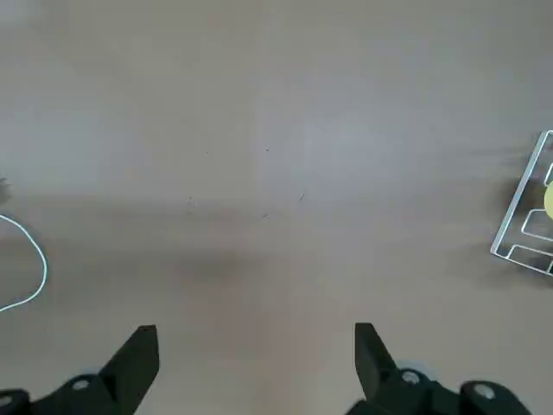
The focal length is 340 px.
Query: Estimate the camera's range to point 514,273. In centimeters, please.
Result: Approximately 58.4cm.
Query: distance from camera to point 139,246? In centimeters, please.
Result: Somewhere near 58.5cm.
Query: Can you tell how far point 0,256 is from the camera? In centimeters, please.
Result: About 58.7cm.
